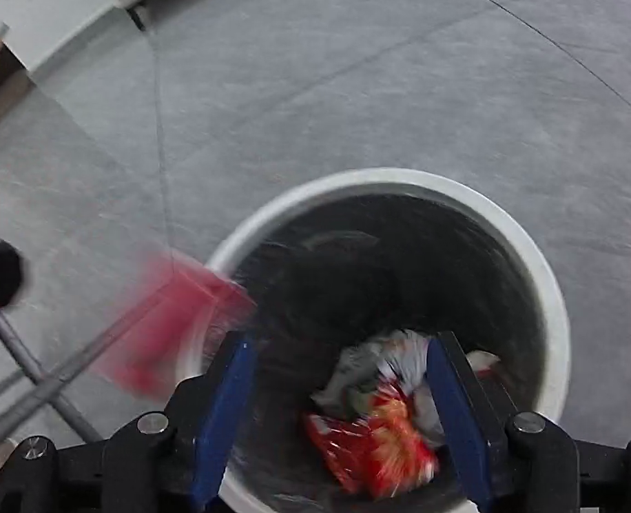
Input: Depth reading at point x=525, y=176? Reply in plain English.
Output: Maybe 0.552 metres.
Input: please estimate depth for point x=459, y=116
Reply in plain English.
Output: Estimated at 0.640 metres.
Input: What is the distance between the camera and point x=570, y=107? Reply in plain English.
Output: About 0.576 metres.
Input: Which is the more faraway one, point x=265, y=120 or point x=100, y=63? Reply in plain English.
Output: The more distant is point x=100, y=63.
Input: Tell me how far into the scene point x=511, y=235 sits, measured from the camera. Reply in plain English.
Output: Depth: 0.246 metres.
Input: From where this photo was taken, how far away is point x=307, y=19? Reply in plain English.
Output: Maybe 0.929 metres.
